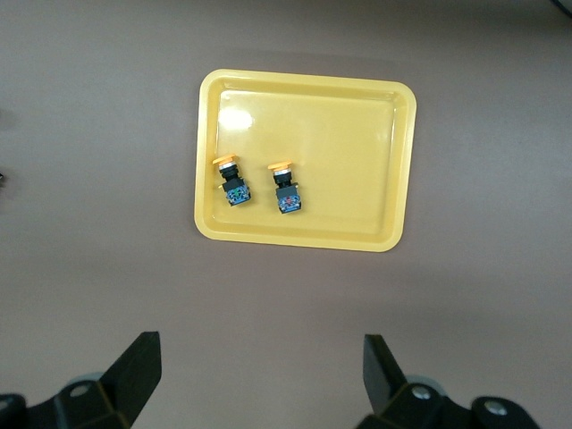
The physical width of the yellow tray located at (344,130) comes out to 33.4 cm.
